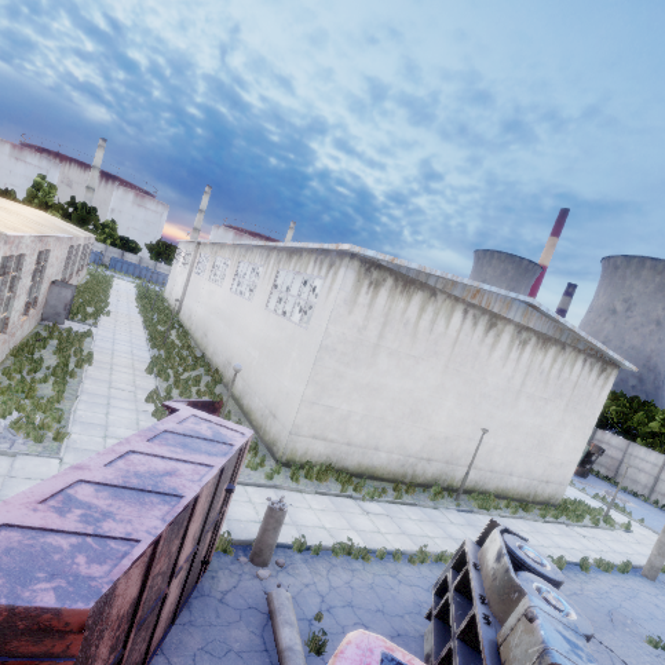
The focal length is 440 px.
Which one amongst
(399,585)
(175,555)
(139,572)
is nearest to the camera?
(139,572)

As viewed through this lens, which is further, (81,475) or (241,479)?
(241,479)

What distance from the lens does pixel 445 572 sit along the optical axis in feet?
30.6

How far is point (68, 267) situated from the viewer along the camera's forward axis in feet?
106

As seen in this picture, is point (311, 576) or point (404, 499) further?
point (404, 499)

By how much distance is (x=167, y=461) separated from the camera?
20.1 ft

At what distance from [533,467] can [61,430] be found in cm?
2036

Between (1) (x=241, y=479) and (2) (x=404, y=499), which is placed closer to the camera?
(1) (x=241, y=479)

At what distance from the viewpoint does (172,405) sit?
8498 mm

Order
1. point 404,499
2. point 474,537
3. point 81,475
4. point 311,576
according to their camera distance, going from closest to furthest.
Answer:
point 81,475, point 311,576, point 474,537, point 404,499

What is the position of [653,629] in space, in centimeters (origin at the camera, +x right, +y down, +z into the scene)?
(967, 900, 1302)

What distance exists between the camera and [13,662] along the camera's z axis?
3064mm

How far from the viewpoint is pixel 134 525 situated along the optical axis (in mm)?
4404

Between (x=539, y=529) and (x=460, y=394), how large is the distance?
678 centimetres

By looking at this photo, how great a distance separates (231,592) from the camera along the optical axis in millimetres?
8358

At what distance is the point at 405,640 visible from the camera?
28.7 ft

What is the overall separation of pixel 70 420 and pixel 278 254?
12.2 meters

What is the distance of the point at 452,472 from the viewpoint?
63.3 ft

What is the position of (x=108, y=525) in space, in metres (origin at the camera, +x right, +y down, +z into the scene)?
(-2.28, 1.97, 4.26)

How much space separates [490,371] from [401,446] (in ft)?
16.8

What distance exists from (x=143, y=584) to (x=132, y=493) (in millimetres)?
1015

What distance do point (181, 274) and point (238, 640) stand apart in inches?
1878

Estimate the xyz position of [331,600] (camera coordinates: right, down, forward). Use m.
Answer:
(-0.03, 5.86, 9.17)
